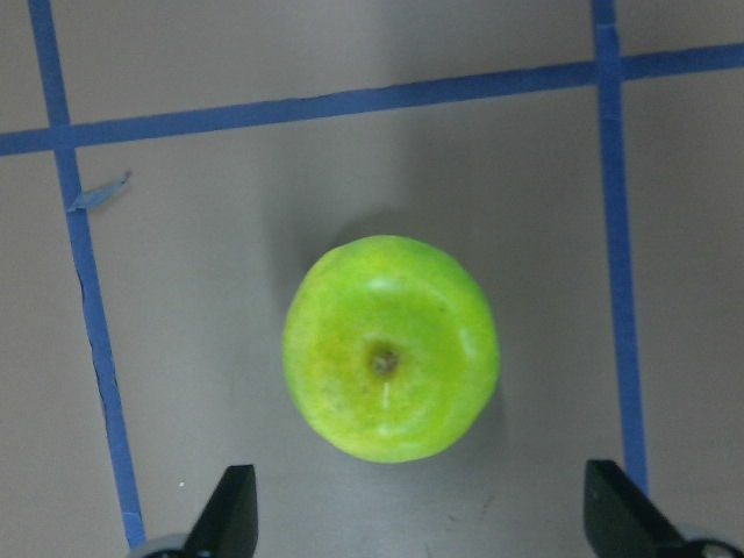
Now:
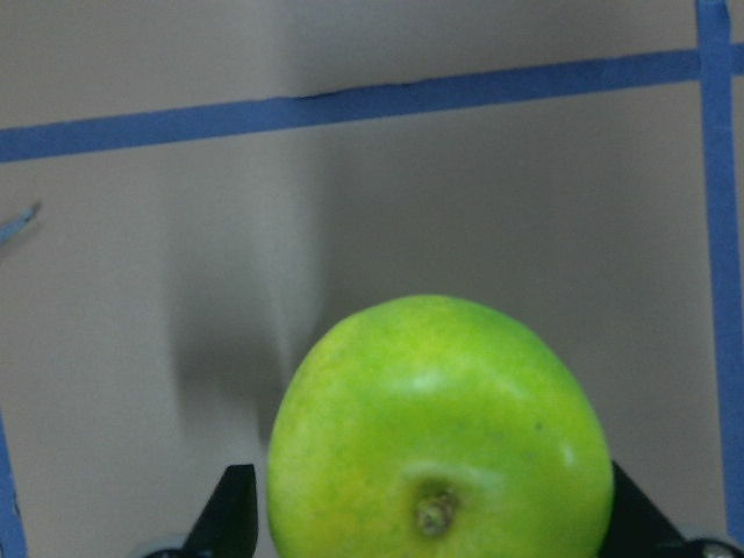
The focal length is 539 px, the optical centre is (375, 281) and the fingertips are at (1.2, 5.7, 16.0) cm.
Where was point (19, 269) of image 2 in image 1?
[116, 218]
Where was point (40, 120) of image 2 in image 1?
[129, 114]
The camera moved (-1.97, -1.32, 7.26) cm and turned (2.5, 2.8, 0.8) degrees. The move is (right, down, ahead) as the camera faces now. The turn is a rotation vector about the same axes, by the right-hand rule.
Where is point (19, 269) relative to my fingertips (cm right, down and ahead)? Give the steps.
Match in image 1: (116, 218)
Lens distortion: small
Without the rotation = (116, 218) rotated by (-2.5, -2.8, -0.8) degrees = (83, 244)
Parallax in x = 83 - 19 = 64 px
Pixels from centre = 83 - 375 = -292 px
Depth = (focal length · move right - pixels from centre · move ahead) / parallax = (539 · (-1.97) - (-292) · 7.26) / 64 = (-1061.83 - (-2119.92)) / 64 = 1058.09 / 64 = 16.5 cm
Right of the camera = (x - centre x) · depth / focal length = (19 - 375) · 16.5 / 539 = -10.9 cm
Down from the camera = (y - centre y) · depth / focal length = (269 - 281) · 16.5 / 539 = -0.4 cm
Offset = (right, down, depth) - fingertips = (-10.9, -0.4, 16.5) - (1.2, 5.7, 16.0) = (-12.1, -6.1, 0.5) cm
Between the fingers? no
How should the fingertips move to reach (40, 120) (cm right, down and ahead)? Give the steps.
Match in image 1: (129, 114)
Lens distortion: small
Without the rotation = (129, 114) rotated by (-2.5, -2.8, -0.8) degrees = (98, 139)
Parallax in x = 98 - 40 = 58 px
Pixels from centre = 98 - 375 = -277 px
Depth = (focal length · move right - pixels from centre · move ahead) / parallax = (539 · (-1.97) - (-277) · 7.26) / 58 = (-1061.83 - (-2011.02)) / 58 = 949.19 / 58 = 16.4 cm
Right of the camera = (x - centre x) · depth / focal length = (40 - 375) · 16.4 / 539 = -10.2 cm
Down from the camera = (y - centre y) · depth / focal length = (120 - 281) · 16.4 / 539 = -4.9 cm
Offset = (right, down, depth) - fingertips = (-10.2, -4.9, 16.4) - (1.2, 5.7, 16.0) = (-11.4, -10.6, 0.4) cm
Between the fingers? no
